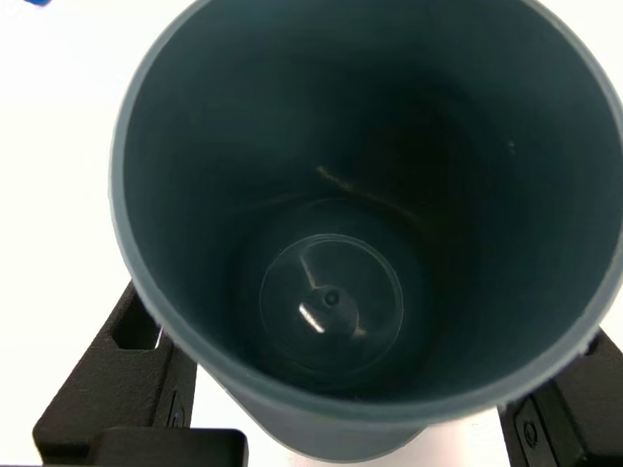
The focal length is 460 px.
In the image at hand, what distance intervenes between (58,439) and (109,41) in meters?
0.226

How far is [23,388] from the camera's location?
0.207 m

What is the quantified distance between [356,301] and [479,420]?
0.090 metres

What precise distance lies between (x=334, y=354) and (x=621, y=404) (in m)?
0.082

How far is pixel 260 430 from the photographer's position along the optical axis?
19.4 cm

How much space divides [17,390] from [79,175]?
10.6cm

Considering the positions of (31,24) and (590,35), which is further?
(31,24)

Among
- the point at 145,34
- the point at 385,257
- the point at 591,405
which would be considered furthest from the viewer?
the point at 145,34

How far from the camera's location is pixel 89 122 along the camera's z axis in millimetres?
229

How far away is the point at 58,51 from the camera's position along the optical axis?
0.238 m

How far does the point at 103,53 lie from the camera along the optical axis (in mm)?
235

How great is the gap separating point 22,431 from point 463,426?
0.640 feet

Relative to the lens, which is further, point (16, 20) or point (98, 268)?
point (16, 20)

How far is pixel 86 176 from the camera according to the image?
0.733 feet

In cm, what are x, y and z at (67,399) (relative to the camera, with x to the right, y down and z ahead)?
(-4.0, 2.7, 7.3)

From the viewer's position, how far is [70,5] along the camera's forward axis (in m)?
0.243

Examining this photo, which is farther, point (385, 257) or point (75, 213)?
point (75, 213)

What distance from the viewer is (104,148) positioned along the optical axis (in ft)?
0.742

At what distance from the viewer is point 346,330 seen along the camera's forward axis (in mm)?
145

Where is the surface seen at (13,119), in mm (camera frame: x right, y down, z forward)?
(-156, -60, 232)

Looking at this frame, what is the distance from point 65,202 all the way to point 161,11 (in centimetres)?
11.2

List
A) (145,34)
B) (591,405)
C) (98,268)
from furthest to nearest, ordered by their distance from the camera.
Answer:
(145,34), (98,268), (591,405)

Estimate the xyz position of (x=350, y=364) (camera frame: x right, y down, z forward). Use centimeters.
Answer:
(1.2, 4.1, 14.2)
